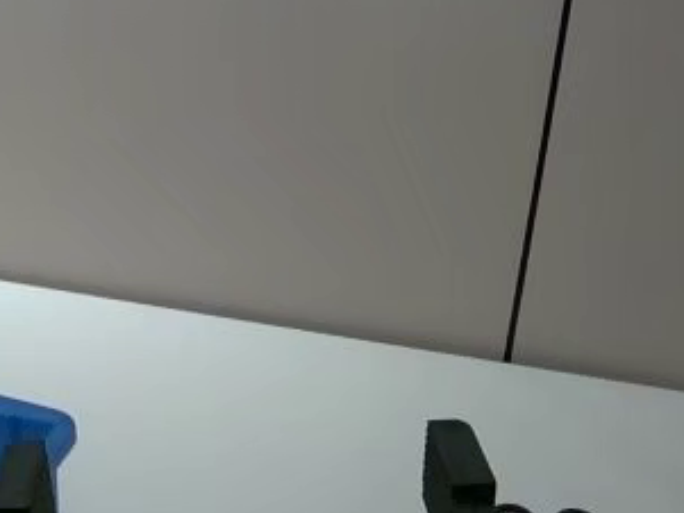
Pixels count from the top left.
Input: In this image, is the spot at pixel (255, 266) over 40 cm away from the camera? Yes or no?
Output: yes
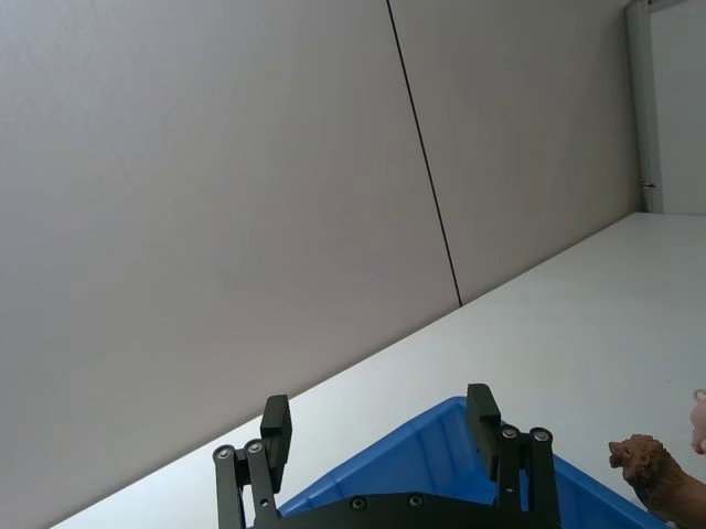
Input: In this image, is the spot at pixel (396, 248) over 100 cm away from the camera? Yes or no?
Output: no
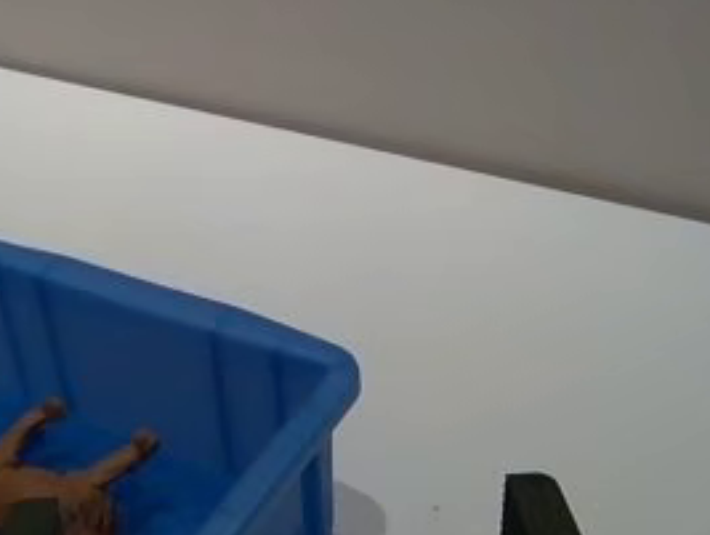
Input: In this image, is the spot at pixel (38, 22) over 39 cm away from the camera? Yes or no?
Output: yes
